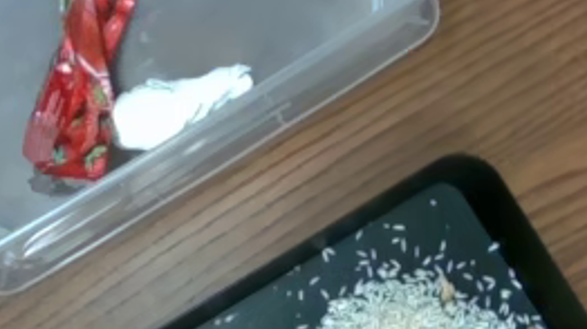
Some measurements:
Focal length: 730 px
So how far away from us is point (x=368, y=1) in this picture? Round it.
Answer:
~45 cm
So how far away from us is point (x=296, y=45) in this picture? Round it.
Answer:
~45 cm
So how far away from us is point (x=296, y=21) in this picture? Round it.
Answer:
~45 cm
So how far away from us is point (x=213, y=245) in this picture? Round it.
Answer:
~43 cm
